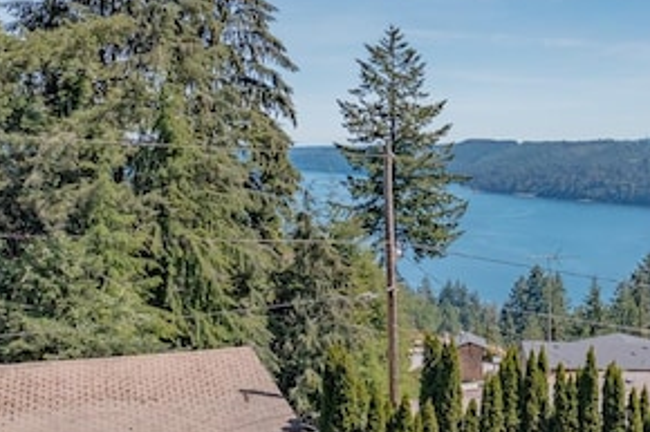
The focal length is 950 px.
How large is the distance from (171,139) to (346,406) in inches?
475

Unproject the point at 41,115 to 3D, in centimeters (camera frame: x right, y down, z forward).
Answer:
(-730, -256, 2538)

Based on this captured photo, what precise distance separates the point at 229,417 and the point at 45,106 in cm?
1121

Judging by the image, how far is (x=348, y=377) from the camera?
1912cm

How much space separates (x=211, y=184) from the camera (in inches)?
1186

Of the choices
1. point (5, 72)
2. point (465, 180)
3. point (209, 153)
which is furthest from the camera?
point (465, 180)

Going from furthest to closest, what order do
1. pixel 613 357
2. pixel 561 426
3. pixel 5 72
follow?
pixel 613 357 → pixel 5 72 → pixel 561 426

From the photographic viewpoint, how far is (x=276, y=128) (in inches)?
1345

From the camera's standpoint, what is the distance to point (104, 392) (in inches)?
784

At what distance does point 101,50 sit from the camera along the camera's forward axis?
29.3 metres

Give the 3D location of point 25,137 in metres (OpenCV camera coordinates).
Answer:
(-7.51, -1.92, 24.69)

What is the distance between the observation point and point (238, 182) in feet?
101

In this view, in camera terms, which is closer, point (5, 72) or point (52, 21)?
point (5, 72)

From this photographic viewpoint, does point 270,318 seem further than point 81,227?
Yes

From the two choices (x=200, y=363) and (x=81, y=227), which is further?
(x=81, y=227)

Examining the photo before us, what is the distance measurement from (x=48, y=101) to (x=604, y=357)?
5309 cm

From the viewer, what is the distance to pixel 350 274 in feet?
107

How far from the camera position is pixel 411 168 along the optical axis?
124 ft

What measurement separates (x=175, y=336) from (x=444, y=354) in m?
10.7

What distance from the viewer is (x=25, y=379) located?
1998cm

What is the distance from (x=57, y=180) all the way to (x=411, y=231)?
16160 mm

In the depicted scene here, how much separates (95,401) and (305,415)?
1235cm

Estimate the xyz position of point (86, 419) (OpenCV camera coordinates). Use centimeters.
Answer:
(-477, 411, 1904)
